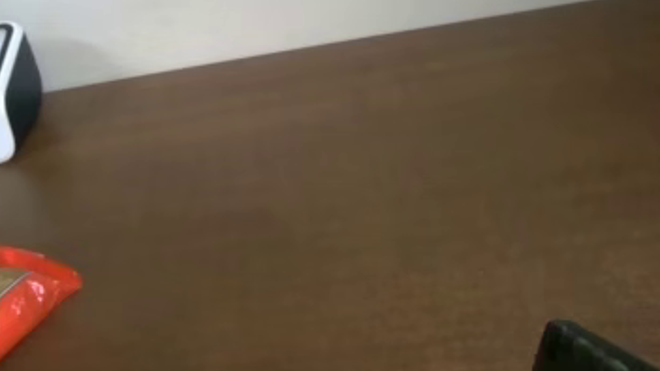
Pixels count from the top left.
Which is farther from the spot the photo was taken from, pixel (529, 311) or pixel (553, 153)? Pixel (553, 153)
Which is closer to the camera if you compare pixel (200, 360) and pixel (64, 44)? Pixel (200, 360)
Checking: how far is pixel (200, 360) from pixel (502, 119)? 28.4 centimetres
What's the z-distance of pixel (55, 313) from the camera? 34.1 centimetres
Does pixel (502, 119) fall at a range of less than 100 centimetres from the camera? Yes
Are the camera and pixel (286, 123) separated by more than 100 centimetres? No
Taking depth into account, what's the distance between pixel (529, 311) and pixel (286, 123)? 24.7 centimetres
